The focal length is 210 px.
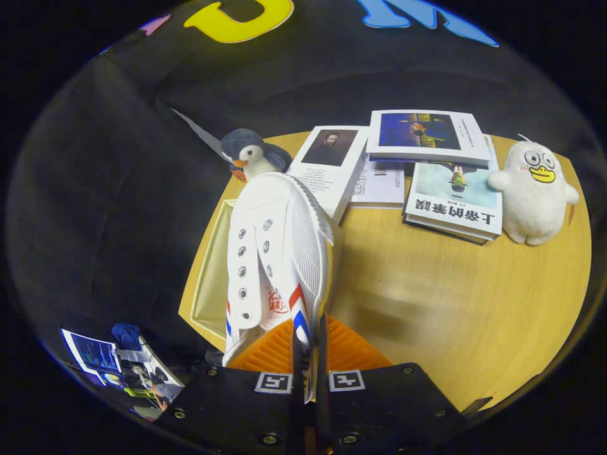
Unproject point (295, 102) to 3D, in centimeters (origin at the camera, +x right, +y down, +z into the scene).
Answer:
(-3.2, -49.3, 59.4)

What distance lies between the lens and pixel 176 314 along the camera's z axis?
97.9 cm

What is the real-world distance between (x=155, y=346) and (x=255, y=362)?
54.25 inches

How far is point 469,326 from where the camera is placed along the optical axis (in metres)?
0.236

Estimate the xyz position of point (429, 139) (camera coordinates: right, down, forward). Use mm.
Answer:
(238, -198, 313)

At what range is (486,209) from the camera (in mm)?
241

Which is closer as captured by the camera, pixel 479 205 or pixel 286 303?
pixel 286 303

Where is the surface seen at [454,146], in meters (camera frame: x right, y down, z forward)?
(0.274, -0.177, 0.282)

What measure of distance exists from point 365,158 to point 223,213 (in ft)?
1.128

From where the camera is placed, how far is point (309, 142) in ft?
1.698

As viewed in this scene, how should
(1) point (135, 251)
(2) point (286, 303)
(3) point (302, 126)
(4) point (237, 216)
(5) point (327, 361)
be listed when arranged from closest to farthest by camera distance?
(5) point (327, 361)
(2) point (286, 303)
(4) point (237, 216)
(3) point (302, 126)
(1) point (135, 251)

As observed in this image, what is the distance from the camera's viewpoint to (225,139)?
0.422 m

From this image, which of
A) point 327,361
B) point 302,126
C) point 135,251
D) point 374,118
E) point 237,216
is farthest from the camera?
point 135,251

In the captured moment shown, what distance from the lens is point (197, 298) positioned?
1.074 feet

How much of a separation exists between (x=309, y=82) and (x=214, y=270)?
64.2cm

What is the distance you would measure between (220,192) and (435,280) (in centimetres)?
116.1

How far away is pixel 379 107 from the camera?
0.497 metres

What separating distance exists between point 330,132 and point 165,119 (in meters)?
0.899

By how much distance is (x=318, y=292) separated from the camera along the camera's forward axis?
0.421 ft

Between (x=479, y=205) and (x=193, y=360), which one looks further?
(x=193, y=360)

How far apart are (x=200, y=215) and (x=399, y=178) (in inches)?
40.68

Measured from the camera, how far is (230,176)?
117.4cm

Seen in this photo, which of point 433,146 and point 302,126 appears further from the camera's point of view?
point 302,126
